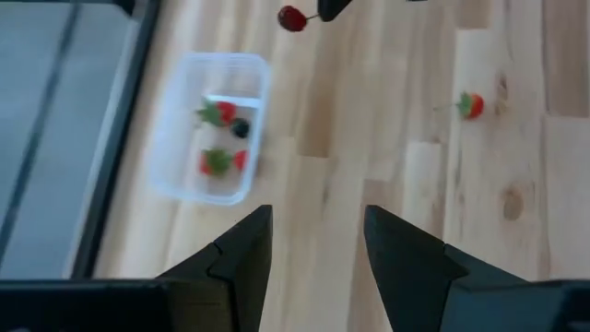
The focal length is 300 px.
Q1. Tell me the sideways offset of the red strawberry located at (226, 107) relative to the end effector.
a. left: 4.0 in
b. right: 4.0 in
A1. a

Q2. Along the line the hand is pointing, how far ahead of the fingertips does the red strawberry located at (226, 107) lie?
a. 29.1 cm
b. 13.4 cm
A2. a

